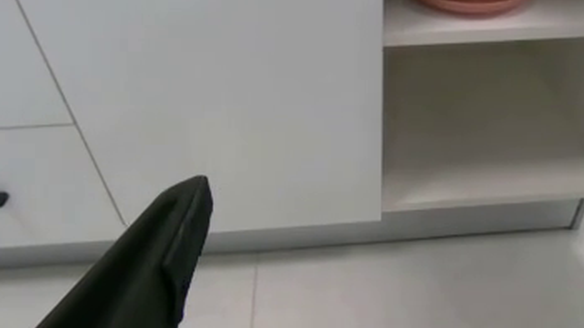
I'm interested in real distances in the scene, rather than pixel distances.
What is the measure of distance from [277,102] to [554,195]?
0.47 meters

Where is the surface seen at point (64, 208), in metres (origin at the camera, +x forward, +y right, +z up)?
(0.822, -0.316, -0.067)

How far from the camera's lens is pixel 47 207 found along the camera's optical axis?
0.82 m

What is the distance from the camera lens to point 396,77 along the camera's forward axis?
105.1 cm

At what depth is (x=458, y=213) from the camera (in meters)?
0.88

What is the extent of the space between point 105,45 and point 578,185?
70.3cm

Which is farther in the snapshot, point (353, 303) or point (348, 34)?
point (353, 303)

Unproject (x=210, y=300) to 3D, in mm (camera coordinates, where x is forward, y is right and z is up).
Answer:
(871, -126, -217)

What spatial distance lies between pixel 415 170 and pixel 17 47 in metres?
0.56

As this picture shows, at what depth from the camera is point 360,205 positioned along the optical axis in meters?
0.81

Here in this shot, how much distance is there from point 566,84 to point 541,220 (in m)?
0.24

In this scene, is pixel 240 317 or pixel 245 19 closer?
pixel 245 19

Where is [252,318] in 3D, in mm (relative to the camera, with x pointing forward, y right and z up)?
(838, -60, -239)

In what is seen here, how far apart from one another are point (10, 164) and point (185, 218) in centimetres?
74.3

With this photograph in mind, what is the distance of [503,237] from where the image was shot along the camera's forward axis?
2.928ft

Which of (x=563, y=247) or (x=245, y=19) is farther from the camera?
(x=563, y=247)

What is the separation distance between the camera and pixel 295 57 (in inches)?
26.40

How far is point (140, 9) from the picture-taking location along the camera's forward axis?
639 millimetres

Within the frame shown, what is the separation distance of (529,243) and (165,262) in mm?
893

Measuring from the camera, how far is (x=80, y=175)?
78.2cm

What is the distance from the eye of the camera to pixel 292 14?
639 millimetres
